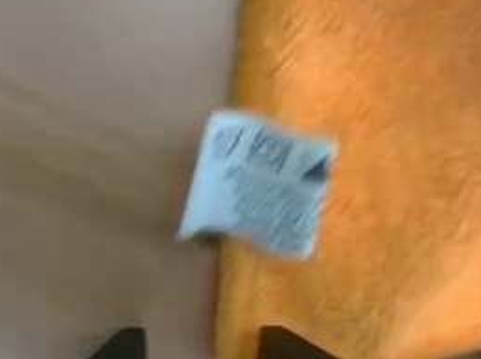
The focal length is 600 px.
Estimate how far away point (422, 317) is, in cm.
10.4
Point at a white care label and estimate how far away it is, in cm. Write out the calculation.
Location: (264, 166)
Endpoints: (196, 172), (322, 201)
Apparent span = sqrt((322 - 196)^2 + (201 - 172)^2) = 129 px
Real span ≈ 2.0 cm
Distance from the camera = focal length * real span / apparent span = 600 * 2.0 / 129 = 9.3 cm
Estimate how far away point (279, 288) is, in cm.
9.9
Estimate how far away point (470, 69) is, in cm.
9.3
